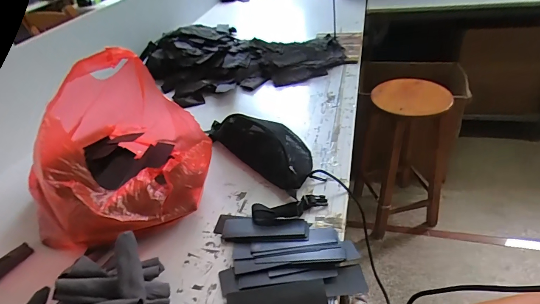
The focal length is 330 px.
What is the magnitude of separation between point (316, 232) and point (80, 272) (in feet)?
1.220

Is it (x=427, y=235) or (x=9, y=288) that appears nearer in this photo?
(x=9, y=288)

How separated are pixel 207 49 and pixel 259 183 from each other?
67.2 centimetres

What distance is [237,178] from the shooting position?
2.426 feet

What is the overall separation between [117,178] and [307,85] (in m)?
0.617

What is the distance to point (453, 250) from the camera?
140.3 centimetres

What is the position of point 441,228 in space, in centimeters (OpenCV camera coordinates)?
(77.3, 34.6, 148.4)

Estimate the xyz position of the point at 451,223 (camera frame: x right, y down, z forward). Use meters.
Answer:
(0.832, 0.327, 1.503)

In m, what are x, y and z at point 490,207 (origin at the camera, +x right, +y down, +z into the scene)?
(1.039, 0.261, 1.551)

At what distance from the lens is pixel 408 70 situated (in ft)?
5.574

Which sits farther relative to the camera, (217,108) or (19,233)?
(217,108)

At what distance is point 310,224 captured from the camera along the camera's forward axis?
1.993 ft

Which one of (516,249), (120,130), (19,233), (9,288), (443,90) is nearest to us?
(9,288)

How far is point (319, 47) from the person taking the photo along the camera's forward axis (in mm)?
1166

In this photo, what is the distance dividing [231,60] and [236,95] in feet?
0.646

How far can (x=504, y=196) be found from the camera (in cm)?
157.7

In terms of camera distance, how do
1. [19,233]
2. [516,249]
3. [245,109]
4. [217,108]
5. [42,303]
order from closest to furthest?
[42,303] < [19,233] < [217,108] < [245,109] < [516,249]

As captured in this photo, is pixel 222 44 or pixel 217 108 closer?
pixel 217 108

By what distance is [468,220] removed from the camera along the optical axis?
150.8 centimetres

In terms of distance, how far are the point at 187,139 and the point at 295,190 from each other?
1.068 ft

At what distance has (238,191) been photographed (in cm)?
70.8

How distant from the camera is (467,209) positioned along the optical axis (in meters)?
1.553

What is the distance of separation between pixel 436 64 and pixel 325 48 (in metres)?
0.644
